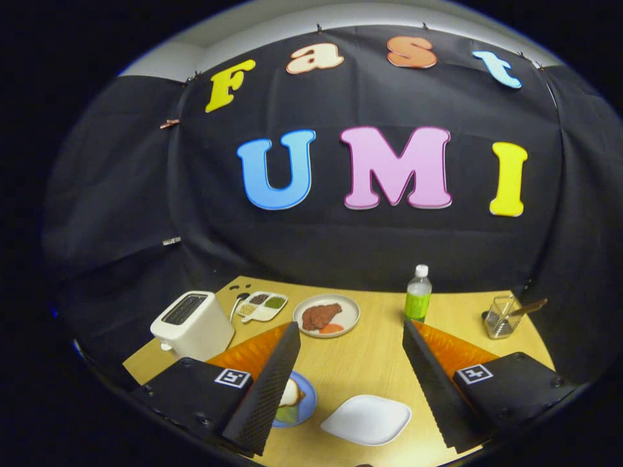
1. what is distance of the spot at pixel (x=450, y=353) to the camera
A) 12 cm
B) 8 cm
B
2. Say which is more distant from the camera: the toaster at (x=193, y=324) or the round plate at (x=327, y=316).
A) the toaster
B) the round plate
B
3. How far off is the bottle at (x=419, y=295) from whoever took this picture?
A) 41 cm
B) 73 cm
A
4. From the viewpoint of this shot, is the table at (x=372, y=364) under 70 cm away?
A) No
B) Yes
B
5. Work out which of the booth wall at (x=347, y=246) and the cup at (x=502, y=318) is closer to the camera.
A) the cup
B) the booth wall
A
6. The spot at pixel (x=331, y=150) is how far from the camera?
A) 64 cm
B) 190 cm
C) 110 cm
D) 37 cm
A
